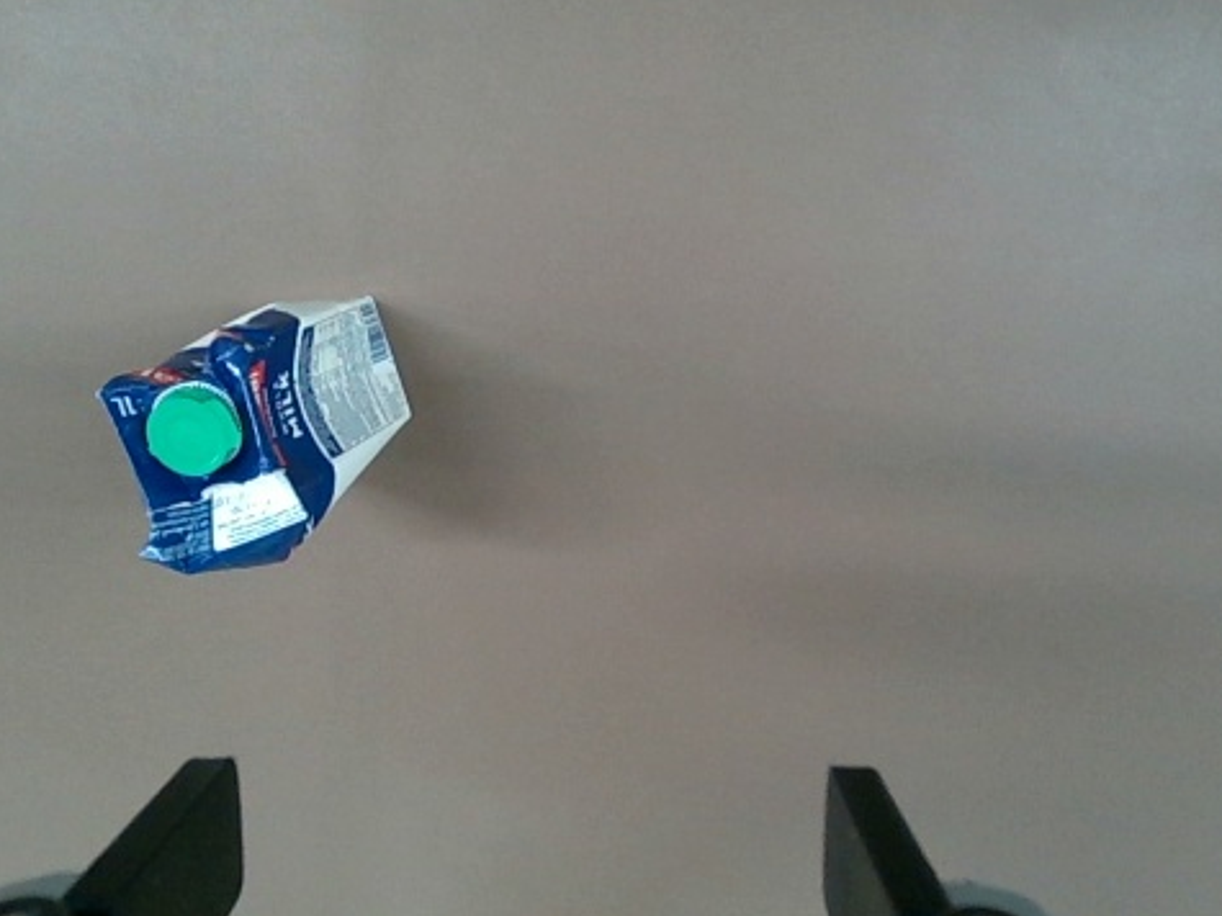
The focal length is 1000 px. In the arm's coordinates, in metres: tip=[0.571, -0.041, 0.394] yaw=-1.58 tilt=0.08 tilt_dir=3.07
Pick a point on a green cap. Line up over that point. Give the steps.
Green cap: at (194, 430)
Where the gripper would land: (584, 396)
Error right in the picture ≈ -0.135 m
Error up in the picture ≈ 0.022 m, ignoring height (the point only appears below the landing spot because of the viewpoint)
Picture right, in the arm's axes = (cos(yaw), sin(yaw)) = (cos(-1.58), sin(-1.58)) = (-0.009, -1.000)
Picture up, in the arm's axes = (-sin(yaw), cos(yaw)) = (1.000, -0.009)
Move = error right × picture right + error up × picture up = -0.135 × (-0.009, -1.000) + 0.022 × (1.000, -0.009) = (0.023, 0.135) m
Target = tip + move = (0.571, -0.041) + (0.023, 0.135) = (0.594, 0.094) m
Distance to move = √(0.023² + 0.135²) = 0.137 m
Lined up already (within 0.02 m)? 0.137 ≥ 0.02, so no
